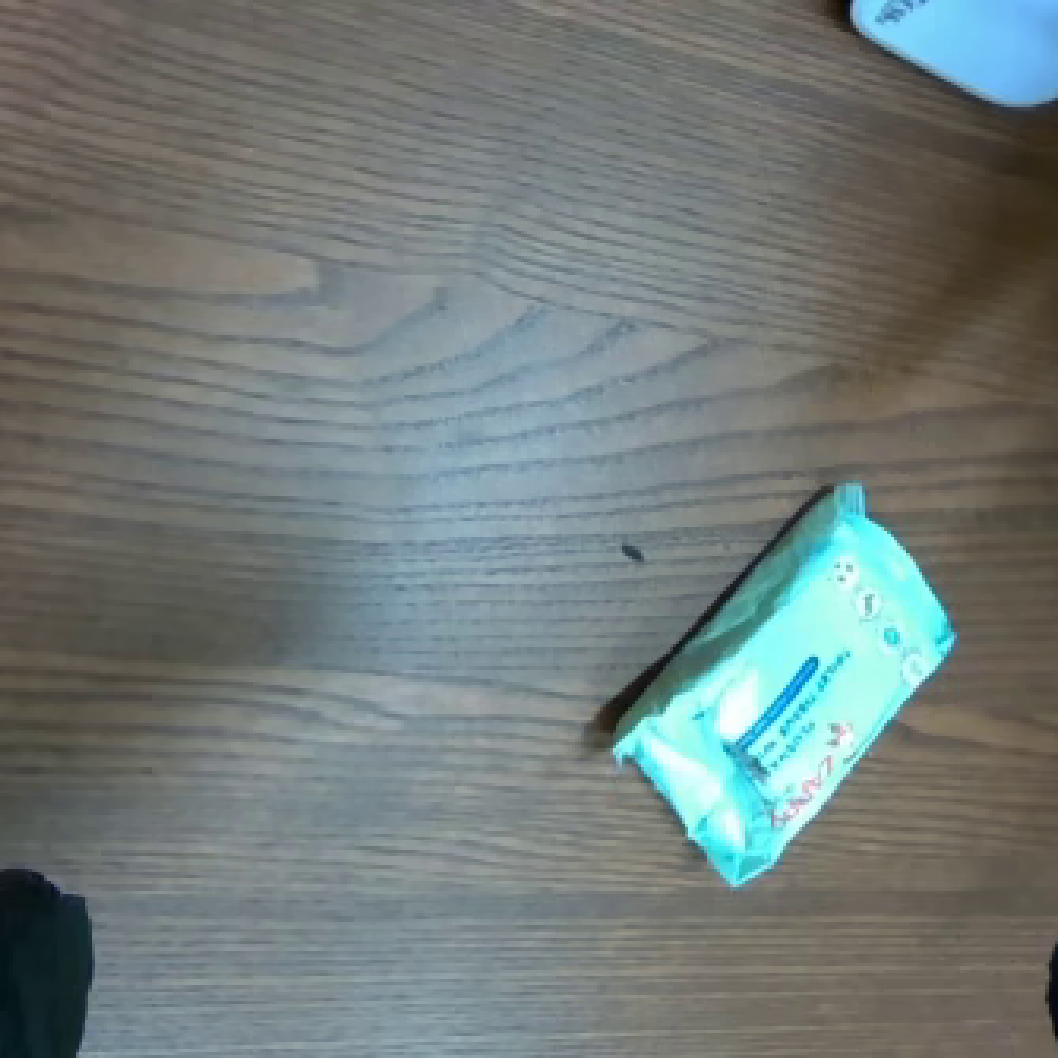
Q1. How wide do my fingers need to spread to hold the crinkly green-and-blue plastic packet located at <756, 721> (inches)? Answer in a sentence.
A1. Width-wise, the crinkly green-and-blue plastic packet located at <756, 721> comes in at 2.7 in.

Q2. The crinkly green-and-blue plastic packet located at <756, 721> length (inches)? Answer in a sentence.
A2. The maximum extent of the crinkly green-and-blue plastic packet located at <756, 721> is roughly 4.7 in.

Q3. What is the distance between the camera and the crinkly green-and-blue plastic packet located at <756, 721> (inches)? Answer in a sentence.
A3. The z-distance from the camera to the crinkly green-and-blue plastic packet located at <756, 721> is 13.2 in.

